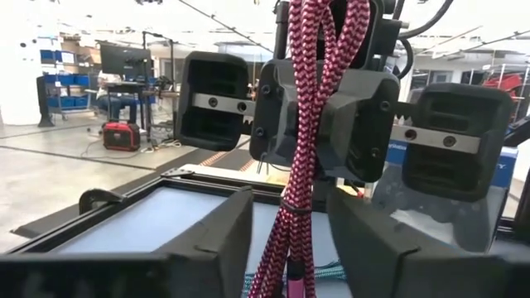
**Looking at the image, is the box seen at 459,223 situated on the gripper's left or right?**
right

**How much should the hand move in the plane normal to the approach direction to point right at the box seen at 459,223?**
0.239 m to the right, 0.150 m down

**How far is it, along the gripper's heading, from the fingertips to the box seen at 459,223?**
0.198 m

